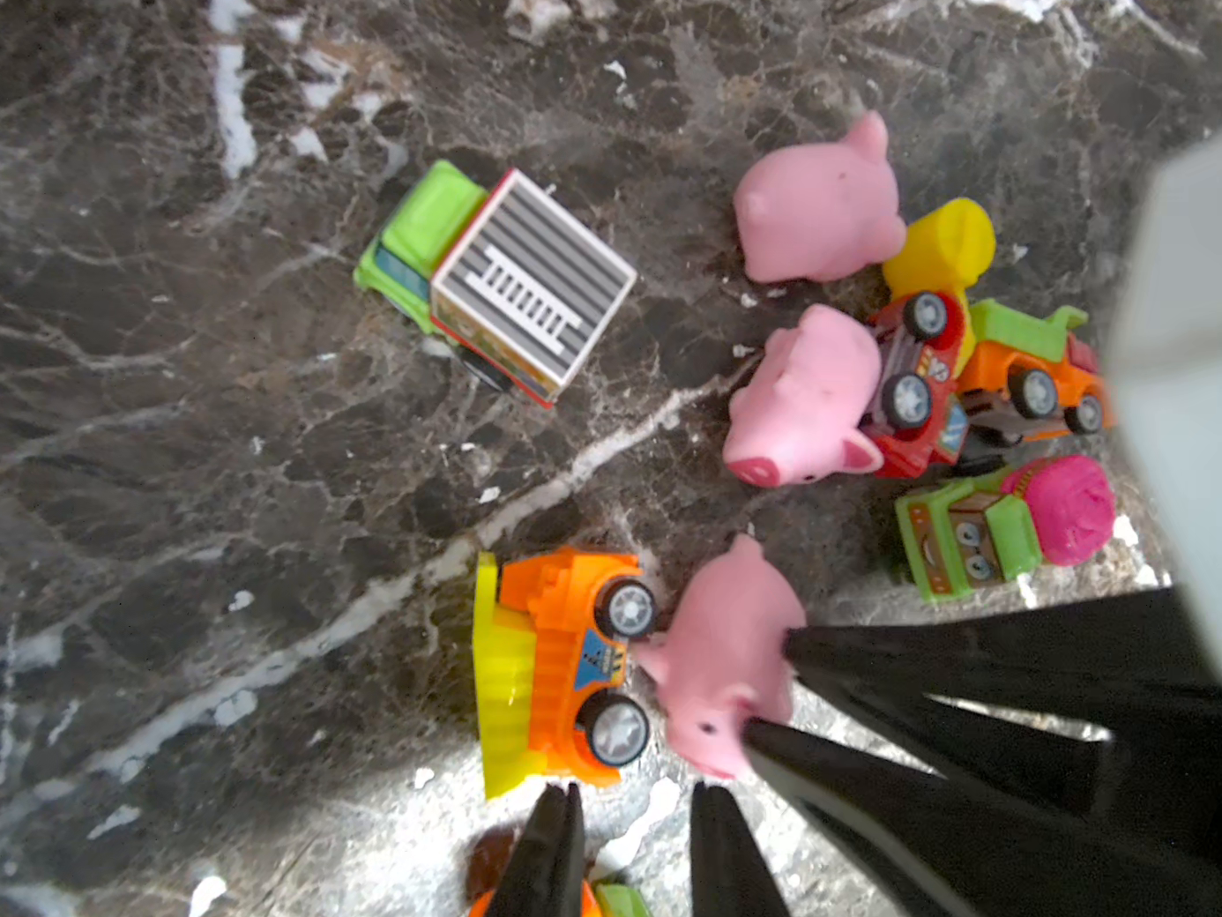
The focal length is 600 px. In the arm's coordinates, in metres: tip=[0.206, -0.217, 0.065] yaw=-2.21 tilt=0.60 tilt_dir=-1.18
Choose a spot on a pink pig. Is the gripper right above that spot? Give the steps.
Pink pig: at (719, 669)
Going straight down, the gripper lands at: (598, 753)
Offset right in the image: about 0.028 m
Offset up in the image: about 0.012 m
Image right, in the arm's axes = (cos(yaw), sin(yaw)) = (cos(-2.21), sin(-2.21)) = (-0.597, -0.803)
Image up, in the arm's axes = (-sin(yaw), cos(yaw)) = (0.803, -0.597)
Move = offset right * image right + offset up * image up = 0.028 * (-0.597, -0.803) + 0.012 * (0.803, -0.597) = (-0.007, -0.030) m
Goal = tip + move = (0.206, -0.217) + (-0.007, -0.030) = (0.199, -0.247) m
Distance to move = sqrt((-0.007)^2 + (-0.030)^2) = 0.031 m
Lined up (within 0.02 m)? 0.031 >= 0.02, so no
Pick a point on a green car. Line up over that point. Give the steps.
Green car: at (397, 268)
Going straight down, the gripper lands at: (598, 753)
Offset right in the image: about -0.037 m
Offset up in the image: about 0.088 m
Image right, in the arm's axes = (cos(yaw), sin(yaw)) = (cos(-2.21), sin(-2.21)) = (-0.597, -0.803)
Image up, in the arm's axes = (-sin(yaw), cos(yaw)) = (0.803, -0.597)
Move = offset right * image right + offset up * image up = -0.037 * (-0.597, -0.803) + 0.088 * (0.803, -0.597) = (0.093, -0.023) m
Goal = tip + move = (0.206, -0.217) + (0.093, -0.023) = (0.299, -0.240) m
Distance to move = sqrt(0.093^2 + (-0.023)^2) = 0.096 m
Already lined up (within 0.02 m)? 0.096 >= 0.02, so no
